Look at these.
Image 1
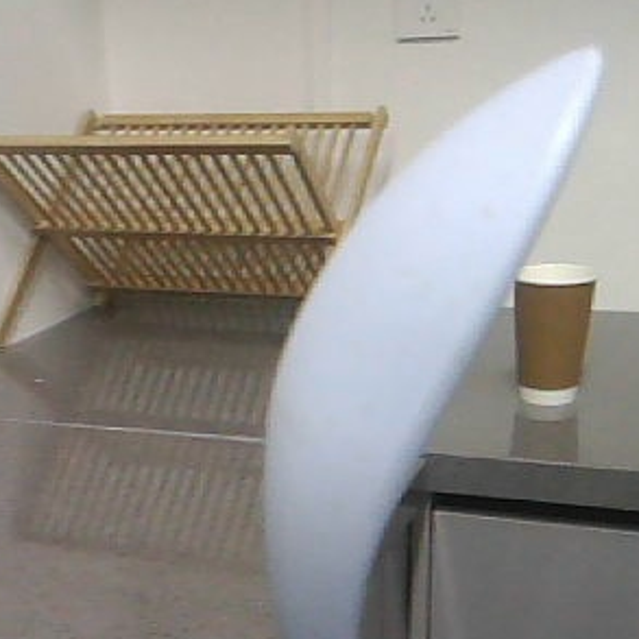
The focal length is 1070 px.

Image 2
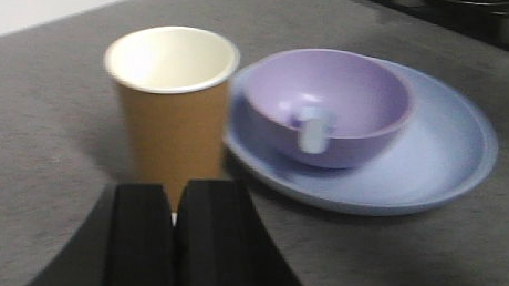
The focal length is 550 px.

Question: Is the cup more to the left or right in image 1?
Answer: Right

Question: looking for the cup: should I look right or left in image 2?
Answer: Left

